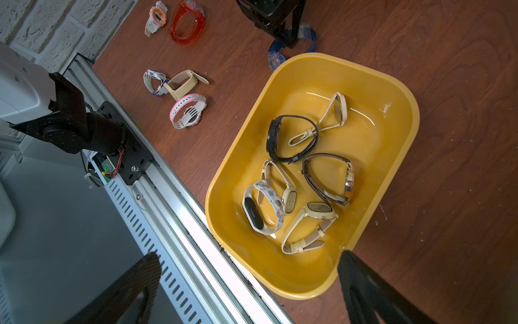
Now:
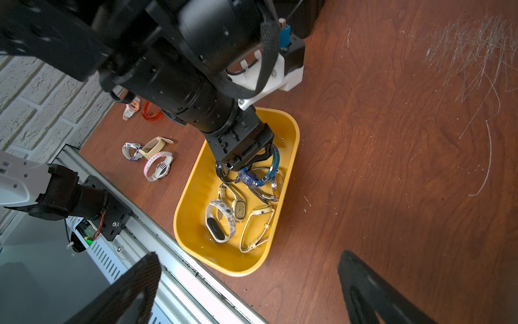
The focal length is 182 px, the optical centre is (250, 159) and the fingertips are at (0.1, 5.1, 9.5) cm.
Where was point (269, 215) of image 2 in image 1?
[329, 220]
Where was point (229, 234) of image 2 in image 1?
[272, 227]
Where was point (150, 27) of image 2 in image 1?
out of view
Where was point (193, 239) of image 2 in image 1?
[224, 218]
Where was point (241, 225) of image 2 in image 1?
[287, 219]
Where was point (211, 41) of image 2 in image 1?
out of view
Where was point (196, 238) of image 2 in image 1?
[227, 217]
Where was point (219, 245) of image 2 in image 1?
[255, 235]
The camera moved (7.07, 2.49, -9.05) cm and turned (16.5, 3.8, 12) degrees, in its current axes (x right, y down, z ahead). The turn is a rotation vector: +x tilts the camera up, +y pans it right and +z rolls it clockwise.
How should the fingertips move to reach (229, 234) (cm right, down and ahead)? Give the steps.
In image 1: (272, 227)
Lens distortion: small
With the camera's turn undone = (272, 227) rotated by (-16.5, -3.8, -12) degrees = (284, 288)
Shift in x = 284 - 229 = 55 px
Pixels from centre = 284 - 250 = 34 px
Depth = (focal length * move right - pixels from centre * move ahead) / shift = (182 * 7.07 - 34 * (-9.05)) / 55 = (1286.74 - (-307.7)) / 55 = 1594.44 / 55 = 29.0 cm
Right of the camera: about -3.3 cm
Down from the camera: about 11.2 cm
Offset = (right, down, depth) - fingertips = (-3.3, 11.2, 29.0) - (0.1, 5.1, 9.5) = (-3.4, 6.1, 19.5) cm
Is that point where the fingertips would close? no
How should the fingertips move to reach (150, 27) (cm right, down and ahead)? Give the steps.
In image 1: out of view, so can't triangulate
Estimated depth: about 11.1 cm
Right of the camera: about -6.1 cm
Down from the camera: about -7.5 cm
Offset = (right, down, depth) - fingertips = (-6.1, -7.5, 11.1) - (0.1, 5.1, 9.5) = (-6.2, -12.6, 1.6) cm
Is that point where the fingertips would close? no
